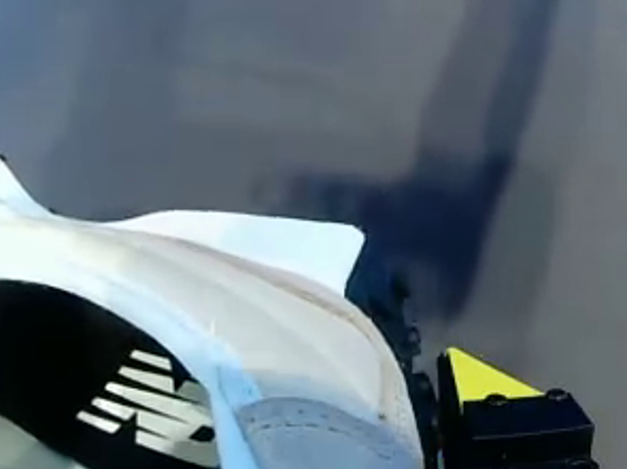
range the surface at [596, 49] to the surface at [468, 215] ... 26.1 cm.
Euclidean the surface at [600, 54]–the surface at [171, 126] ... 48.1 cm.
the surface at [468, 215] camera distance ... 40.6 cm.
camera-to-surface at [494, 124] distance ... 41.0 cm.
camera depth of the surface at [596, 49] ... 41.1 cm.
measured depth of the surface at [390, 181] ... 41.1 cm.
